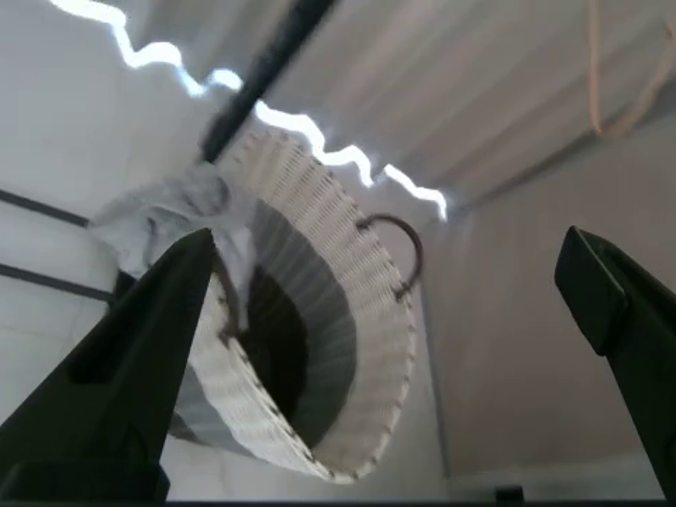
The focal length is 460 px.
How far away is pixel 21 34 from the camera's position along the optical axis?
1.044 m

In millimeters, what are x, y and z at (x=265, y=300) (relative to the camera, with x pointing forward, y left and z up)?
(1008, 158, -104)

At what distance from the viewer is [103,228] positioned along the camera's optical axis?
0.575 metres

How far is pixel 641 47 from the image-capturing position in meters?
1.153

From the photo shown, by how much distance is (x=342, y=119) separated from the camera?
142.8cm

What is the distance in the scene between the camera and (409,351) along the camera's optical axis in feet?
2.320

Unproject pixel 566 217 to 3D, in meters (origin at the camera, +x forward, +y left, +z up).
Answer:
(1.233, -0.639, 0.100)

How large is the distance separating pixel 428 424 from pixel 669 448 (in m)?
1.245

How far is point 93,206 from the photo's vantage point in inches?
38.71

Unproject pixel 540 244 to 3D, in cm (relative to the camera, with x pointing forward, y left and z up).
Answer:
(126.1, -57.5, 2.6)

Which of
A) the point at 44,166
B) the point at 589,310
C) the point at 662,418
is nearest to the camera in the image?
the point at 662,418

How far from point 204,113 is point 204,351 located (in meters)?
0.876

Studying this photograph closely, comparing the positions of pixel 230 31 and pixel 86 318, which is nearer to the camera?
pixel 86 318

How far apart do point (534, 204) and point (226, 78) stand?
0.977m

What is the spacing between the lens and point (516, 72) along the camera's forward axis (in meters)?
1.238

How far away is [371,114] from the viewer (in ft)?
4.602

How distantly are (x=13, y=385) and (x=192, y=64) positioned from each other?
2.926 ft

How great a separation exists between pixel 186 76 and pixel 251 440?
1.038 m

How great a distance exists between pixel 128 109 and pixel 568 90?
3.948 ft

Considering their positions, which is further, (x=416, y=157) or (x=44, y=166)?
(x=416, y=157)

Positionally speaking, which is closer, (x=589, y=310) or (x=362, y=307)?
(x=589, y=310)

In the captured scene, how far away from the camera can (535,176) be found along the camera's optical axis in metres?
1.370

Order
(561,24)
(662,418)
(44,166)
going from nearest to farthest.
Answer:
1. (662,418)
2. (44,166)
3. (561,24)
